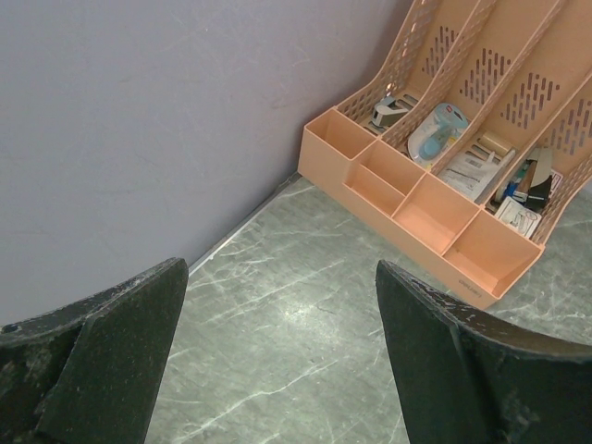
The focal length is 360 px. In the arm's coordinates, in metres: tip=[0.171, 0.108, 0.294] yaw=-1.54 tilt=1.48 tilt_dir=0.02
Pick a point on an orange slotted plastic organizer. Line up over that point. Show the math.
Orange slotted plastic organizer: pixel (416, 208)
Where the gripper would land: (263, 394)
Gap right in the picture ≈ 0.195 m
Gap up in the picture ≈ 0.240 m
Picture right, in the arm's axes = (cos(yaw), sin(yaw)) = (cos(-1.54), sin(-1.54)) = (0.031, -1.000)
Picture up, in the arm's axes = (-sin(yaw), cos(yaw)) = (1.000, 0.031)
Move = gap right × picture right + gap up × picture up = 0.195 × (0.031, -1.000) + 0.240 × (1.000, 0.031) = (0.246, -0.188) m
Goal = tip + move = (0.171, 0.108) + (0.246, -0.188) = (0.417, -0.080) m
Length of the move = √(0.246² + (-0.188)²) = 0.310 m
Lined up to begin with (within 0.02 m)? 0.310 ≥ 0.02, so no
